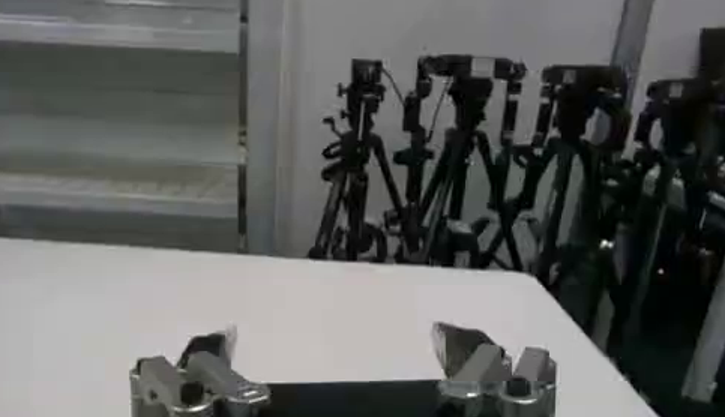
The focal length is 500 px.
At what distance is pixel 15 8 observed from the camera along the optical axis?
1.359m

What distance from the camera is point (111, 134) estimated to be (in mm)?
1432

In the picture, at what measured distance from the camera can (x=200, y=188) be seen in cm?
121.8

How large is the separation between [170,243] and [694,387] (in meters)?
1.476

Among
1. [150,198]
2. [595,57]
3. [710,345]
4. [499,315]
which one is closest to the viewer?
[499,315]

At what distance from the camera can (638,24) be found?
1.616 metres

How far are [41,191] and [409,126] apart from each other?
869mm

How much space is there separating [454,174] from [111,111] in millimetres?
992

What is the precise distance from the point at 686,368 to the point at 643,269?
0.343 metres

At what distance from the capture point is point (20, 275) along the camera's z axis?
55.0cm

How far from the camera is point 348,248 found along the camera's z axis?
3.849 feet

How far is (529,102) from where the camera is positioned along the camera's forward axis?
64.98 inches

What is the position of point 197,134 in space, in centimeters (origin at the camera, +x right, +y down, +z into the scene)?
(-48.6, -21.7, 144.1)

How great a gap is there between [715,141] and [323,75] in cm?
103.8

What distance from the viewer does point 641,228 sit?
4.209ft

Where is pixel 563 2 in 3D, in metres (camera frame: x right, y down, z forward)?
(0.618, -0.635, 1.611)

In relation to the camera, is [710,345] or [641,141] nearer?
[710,345]

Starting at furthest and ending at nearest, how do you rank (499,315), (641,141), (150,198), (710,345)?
(641,141), (710,345), (150,198), (499,315)

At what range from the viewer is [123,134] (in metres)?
1.434

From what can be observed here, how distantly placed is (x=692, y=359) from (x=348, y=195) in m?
0.997

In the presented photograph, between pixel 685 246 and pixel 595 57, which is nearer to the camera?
pixel 685 246

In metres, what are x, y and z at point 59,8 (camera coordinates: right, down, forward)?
(-0.861, -0.568, 1.371)

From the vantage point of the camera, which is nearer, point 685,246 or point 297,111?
point 685,246
